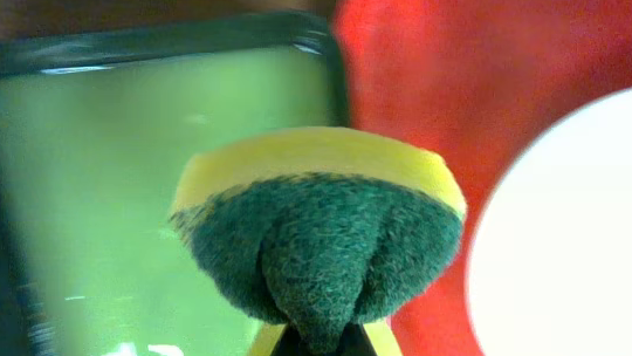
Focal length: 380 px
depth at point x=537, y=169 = 20.5 cm
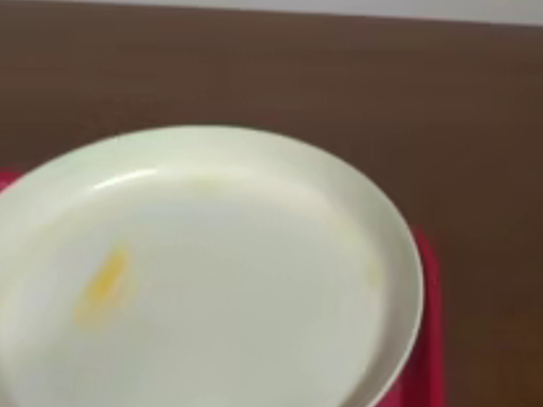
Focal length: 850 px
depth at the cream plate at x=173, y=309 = 34.8 cm
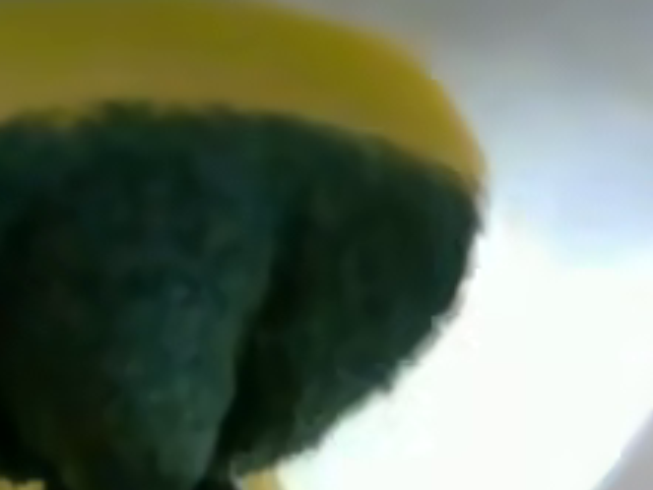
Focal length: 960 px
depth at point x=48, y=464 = 7.8 cm
